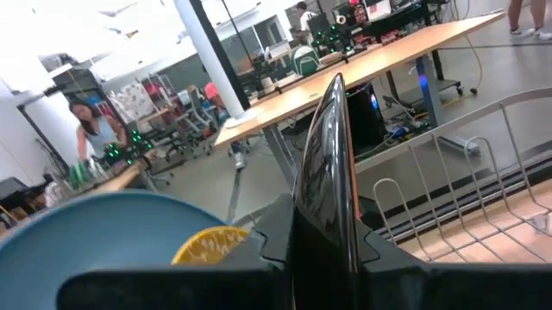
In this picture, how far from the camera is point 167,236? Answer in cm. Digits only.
19.6
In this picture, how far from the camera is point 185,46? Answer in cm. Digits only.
403.8
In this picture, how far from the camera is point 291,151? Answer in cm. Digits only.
227.3
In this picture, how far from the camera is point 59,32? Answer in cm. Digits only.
357.3
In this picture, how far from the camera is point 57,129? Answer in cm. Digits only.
327.5
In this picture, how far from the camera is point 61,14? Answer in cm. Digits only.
353.9
